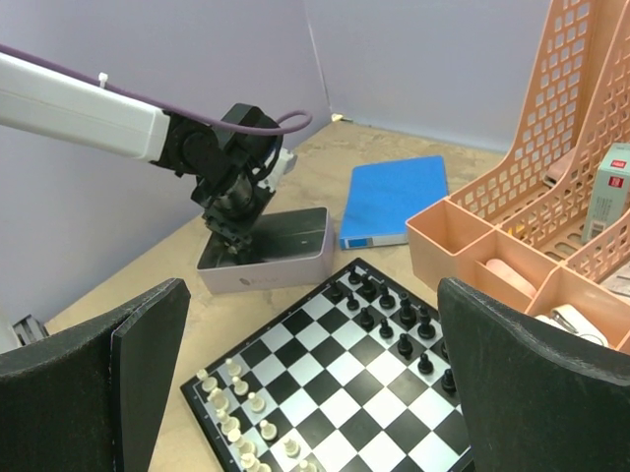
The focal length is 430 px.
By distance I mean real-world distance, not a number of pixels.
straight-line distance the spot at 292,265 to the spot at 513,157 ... 0.321 m
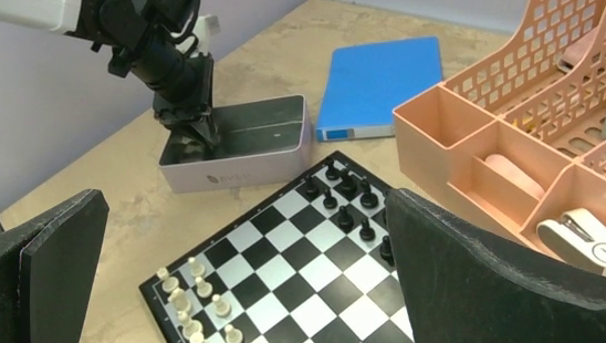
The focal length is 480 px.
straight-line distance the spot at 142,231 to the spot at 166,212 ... 0.038 m
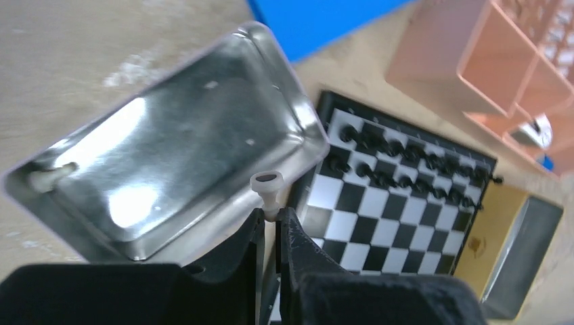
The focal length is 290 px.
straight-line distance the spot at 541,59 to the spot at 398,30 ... 0.130 m
